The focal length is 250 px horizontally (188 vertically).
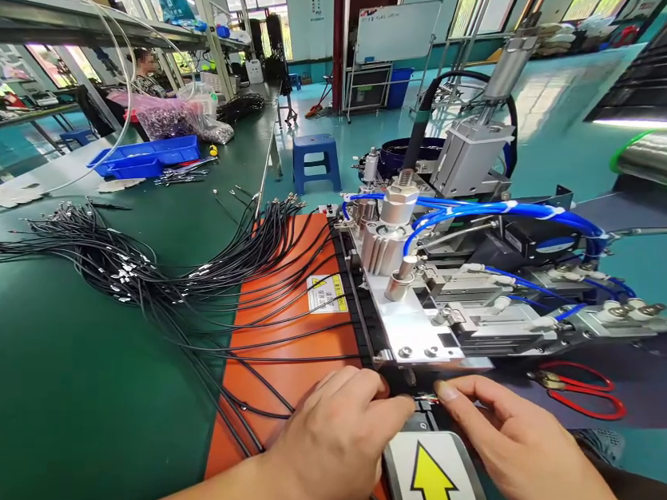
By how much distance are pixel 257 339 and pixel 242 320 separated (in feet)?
0.138

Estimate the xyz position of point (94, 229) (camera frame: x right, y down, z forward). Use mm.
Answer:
(-539, -61, 481)

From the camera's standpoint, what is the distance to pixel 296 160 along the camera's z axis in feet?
6.439

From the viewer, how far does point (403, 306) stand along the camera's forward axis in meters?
0.260

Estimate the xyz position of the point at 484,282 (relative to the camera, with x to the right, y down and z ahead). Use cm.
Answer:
(17.7, 5.2, 34.2)

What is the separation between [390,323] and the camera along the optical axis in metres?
0.244

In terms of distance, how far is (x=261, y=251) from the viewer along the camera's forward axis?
423 millimetres

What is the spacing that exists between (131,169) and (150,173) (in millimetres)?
56

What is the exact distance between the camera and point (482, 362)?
26.8cm

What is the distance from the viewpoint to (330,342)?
0.983ft

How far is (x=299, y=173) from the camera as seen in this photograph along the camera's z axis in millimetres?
1979

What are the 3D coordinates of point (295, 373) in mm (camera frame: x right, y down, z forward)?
(-43, 175, 265)

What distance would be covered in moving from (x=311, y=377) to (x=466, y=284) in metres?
0.234

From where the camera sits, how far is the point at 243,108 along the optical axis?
4.659ft

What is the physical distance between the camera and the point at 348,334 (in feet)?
1.019
